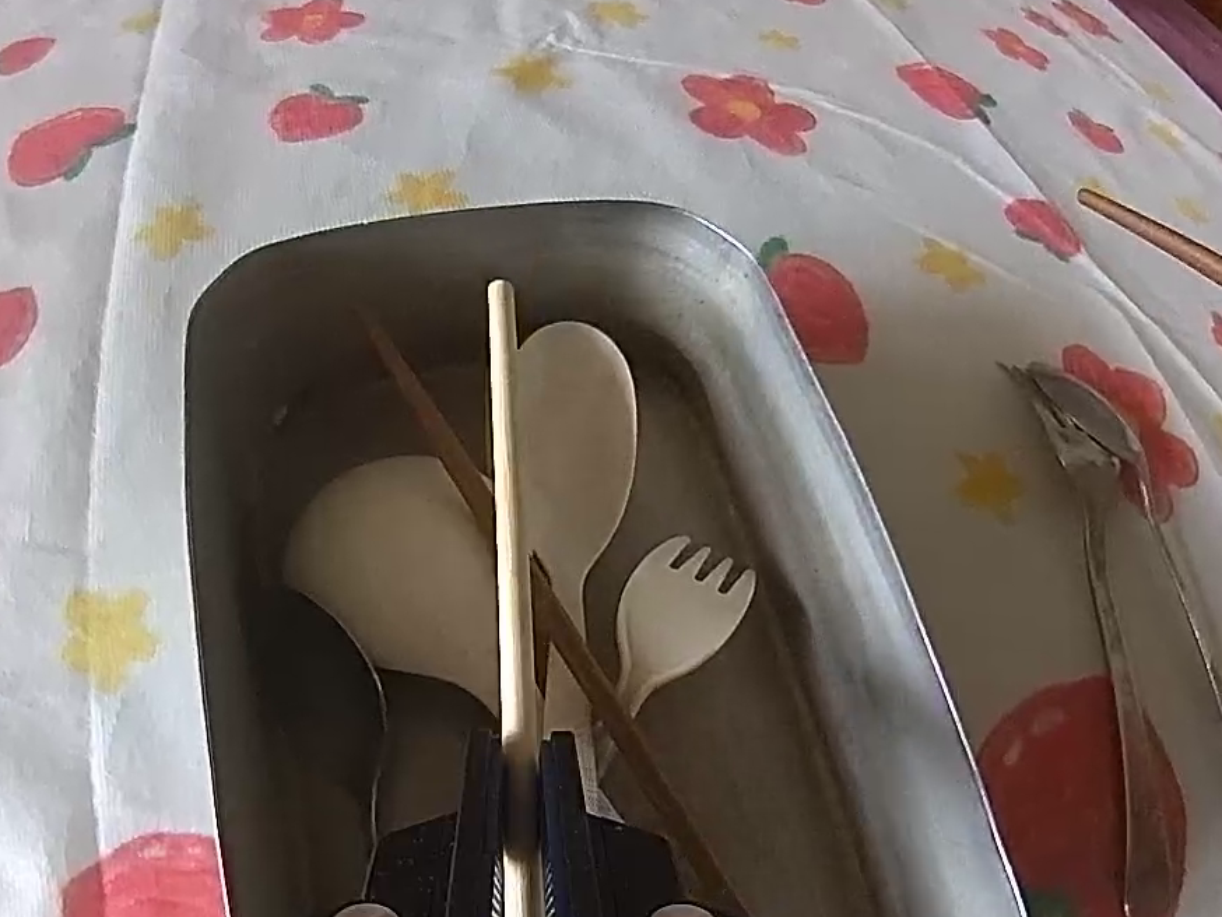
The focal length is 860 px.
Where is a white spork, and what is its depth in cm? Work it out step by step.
Location: (678, 601)
Edge pixels: (621, 593), (711, 657)
Apparent span = sqrt((711 - 621)**2 + (657 - 593)**2) = 110 px
Physical span ~ 2.2 cm
Distance from the camera = focal length * physical span / apparent span = 860 * 2.2 / 110 = 17.2 cm
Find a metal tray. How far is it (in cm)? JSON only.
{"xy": [818, 434], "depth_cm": 16.2}
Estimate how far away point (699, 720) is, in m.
0.184
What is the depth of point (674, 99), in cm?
29.5
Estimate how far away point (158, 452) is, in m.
0.207
